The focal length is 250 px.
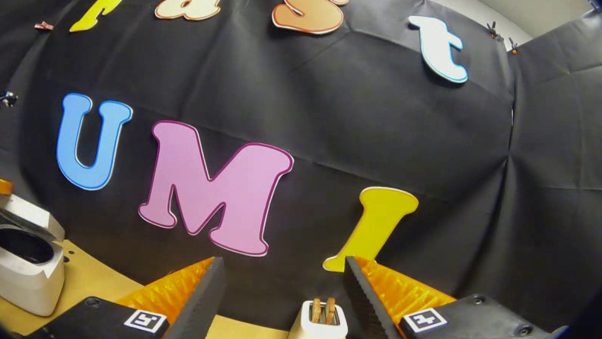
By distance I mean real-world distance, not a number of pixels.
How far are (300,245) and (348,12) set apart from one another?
748 millimetres

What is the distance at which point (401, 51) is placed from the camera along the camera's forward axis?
1.861 ft

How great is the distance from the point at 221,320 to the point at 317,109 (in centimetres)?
77.3

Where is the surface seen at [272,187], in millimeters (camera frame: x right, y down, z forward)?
(-64, 46, 550)

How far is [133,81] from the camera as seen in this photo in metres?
0.493

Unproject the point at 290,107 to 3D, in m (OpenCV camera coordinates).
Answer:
(-0.023, -0.164, 0.549)

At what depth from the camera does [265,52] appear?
546mm

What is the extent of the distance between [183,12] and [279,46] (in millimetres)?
338

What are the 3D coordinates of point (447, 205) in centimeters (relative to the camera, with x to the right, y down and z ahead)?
(41.0, 11.7, 58.3)

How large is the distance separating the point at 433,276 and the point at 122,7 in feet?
4.550

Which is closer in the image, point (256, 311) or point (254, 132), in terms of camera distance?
point (254, 132)

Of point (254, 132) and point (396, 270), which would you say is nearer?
point (254, 132)

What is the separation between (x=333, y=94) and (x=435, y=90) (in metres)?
0.304

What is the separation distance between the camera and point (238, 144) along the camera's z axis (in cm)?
53.9

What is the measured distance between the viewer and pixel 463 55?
579 mm

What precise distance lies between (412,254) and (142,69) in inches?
36.92

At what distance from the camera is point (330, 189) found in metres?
0.566

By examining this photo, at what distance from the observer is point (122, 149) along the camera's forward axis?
51.2 cm

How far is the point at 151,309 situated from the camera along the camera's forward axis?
7.0 centimetres

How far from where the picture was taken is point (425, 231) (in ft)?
1.937
